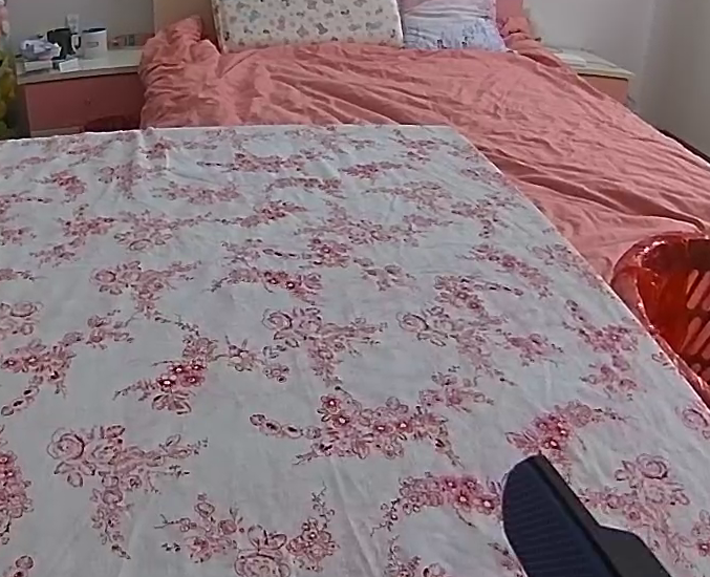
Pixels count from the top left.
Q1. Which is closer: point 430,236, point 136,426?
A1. point 136,426

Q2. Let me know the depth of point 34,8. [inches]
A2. 82.9

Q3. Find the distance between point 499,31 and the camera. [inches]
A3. 96.9

